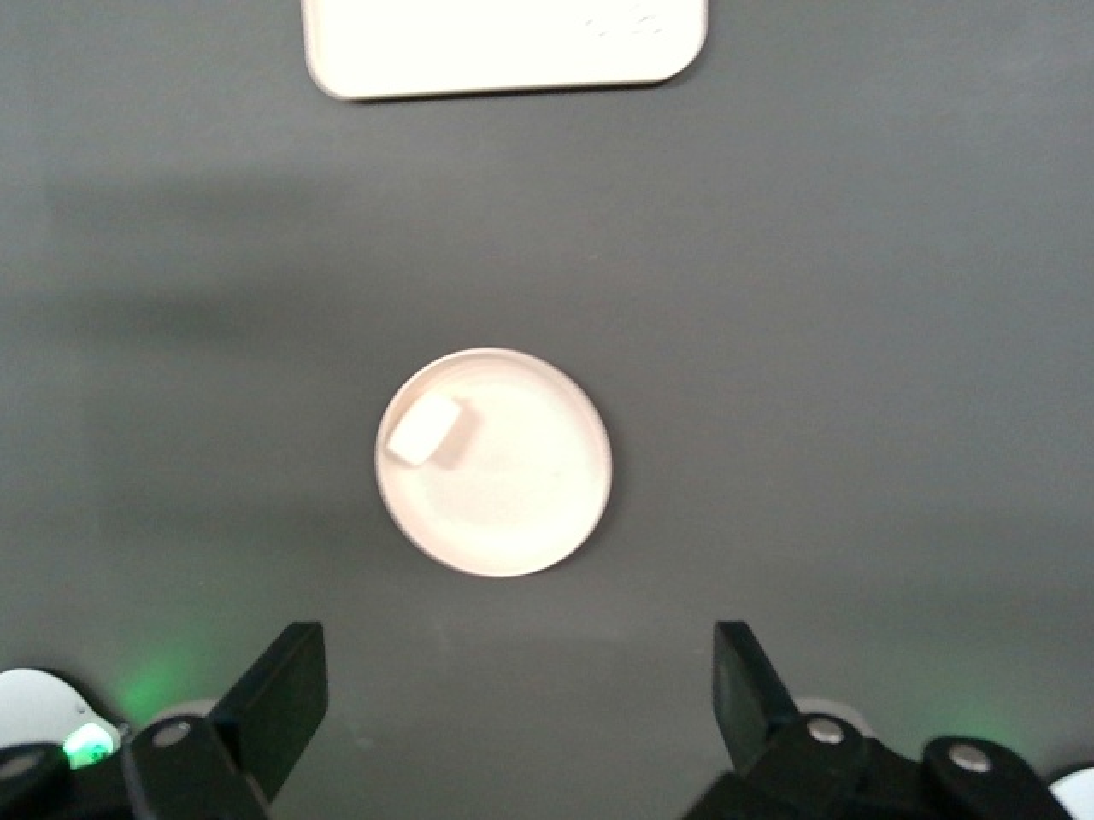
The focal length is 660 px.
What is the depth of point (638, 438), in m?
0.556
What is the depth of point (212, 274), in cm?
57.3
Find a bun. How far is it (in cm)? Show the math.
Location: (428, 427)
Edge pixels: (399, 460), (447, 396)
Size in pixels = √((447 - 399)² + (460 - 396)²) = 80 px
Physical size ≈ 6.6 cm
Depth = focal length · physical size / size in pixels = 660 · 6.6 / 80 = 54.5 cm
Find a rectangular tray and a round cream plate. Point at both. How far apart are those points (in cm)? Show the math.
Rectangular tray: at (505, 43), depth ≈ 50.1 cm
Round cream plate: at (522, 497), depth ≈ 57.1 cm
Difference across the image ≈ 35.5 cm
Depth difference = 57.1 - 50.1 = 7.0 cm
Total distance = √(difference across the image² + depth difference²) = √(35.5² + 7.0²) = 36.2 cm
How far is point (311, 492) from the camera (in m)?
0.605
